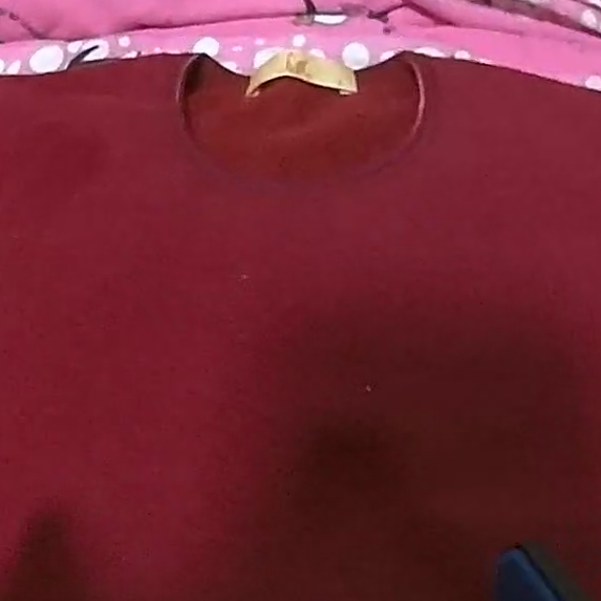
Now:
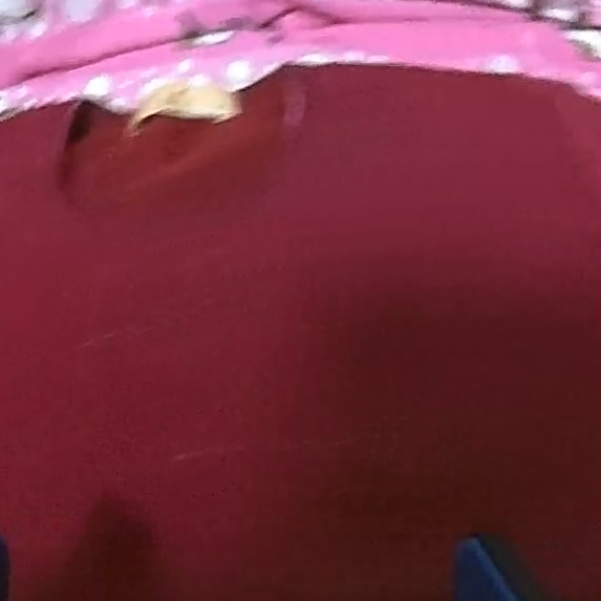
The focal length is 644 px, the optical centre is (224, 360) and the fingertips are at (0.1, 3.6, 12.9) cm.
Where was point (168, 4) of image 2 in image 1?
out of view
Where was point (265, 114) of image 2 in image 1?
[384, 95]
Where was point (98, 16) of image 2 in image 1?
out of view
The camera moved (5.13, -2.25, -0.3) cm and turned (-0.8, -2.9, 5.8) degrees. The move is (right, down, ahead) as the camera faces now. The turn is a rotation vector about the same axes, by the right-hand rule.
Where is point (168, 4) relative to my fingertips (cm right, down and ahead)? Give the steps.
Match in image 1: out of view, so can't triangulate
Depth ≈ 27.2 cm
Right of the camera ≈ -2.7 cm
Down from the camera ≈ -16.9 cm
Offset = (right, down, depth) - fingertips = (-2.7, -16.9, 27.2) - (0.1, 3.6, 12.9) = (-2.8, -20.5, 14.3) cm
Would the fingertips close on that exact spot? no
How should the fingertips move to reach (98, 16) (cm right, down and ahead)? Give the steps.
Match in image 1: out of view, so can't triangulate
Depth ≈ 27.7 cm
Right of the camera ≈ -6.1 cm
Down from the camera ≈ -16.8 cm
Offset = (right, down, depth) - fingertips = (-6.1, -16.8, 27.7) - (0.1, 3.6, 12.9) = (-6.2, -20.4, 14.8) cm
Would the fingertips close on that exact spot? no
